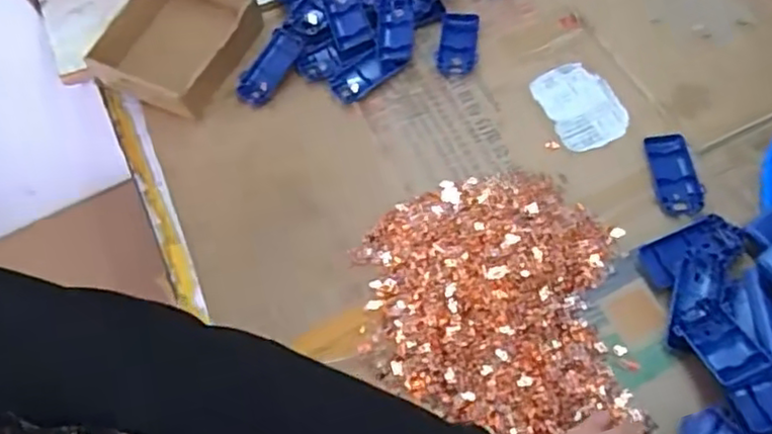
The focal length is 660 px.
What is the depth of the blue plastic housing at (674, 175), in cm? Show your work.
Edges: (666, 134), (686, 216)
Actual span ≈ 8.8 cm
Span in pixels = √((686 - 666)² + (216 - 134)²) = 84 px
Distance from the camera = focal length × actual span / span in pixels = 660 × 8.8 / 84 = 69.1 cm
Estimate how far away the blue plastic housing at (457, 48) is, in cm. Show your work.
Edges: (459, 13), (455, 76)
Actual span ≈ 7.6 cm
Span in pixels = √((459 - 455)² + (76 - 13)²) = 63 px
Distance from the camera = focal length × actual span / span in pixels = 660 × 7.6 / 63 = 79.6 cm
